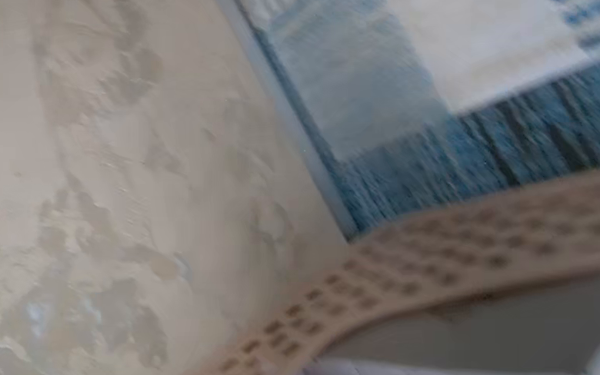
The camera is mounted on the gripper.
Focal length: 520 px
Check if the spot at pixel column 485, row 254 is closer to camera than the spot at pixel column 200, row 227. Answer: Yes
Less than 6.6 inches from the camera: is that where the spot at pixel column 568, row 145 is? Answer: No
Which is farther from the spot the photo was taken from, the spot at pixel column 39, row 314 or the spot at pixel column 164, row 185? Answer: The spot at pixel column 164, row 185
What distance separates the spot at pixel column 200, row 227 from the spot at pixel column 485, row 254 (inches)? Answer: About 6.9 inches
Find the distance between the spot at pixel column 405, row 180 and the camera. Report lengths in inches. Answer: About 18.0 inches
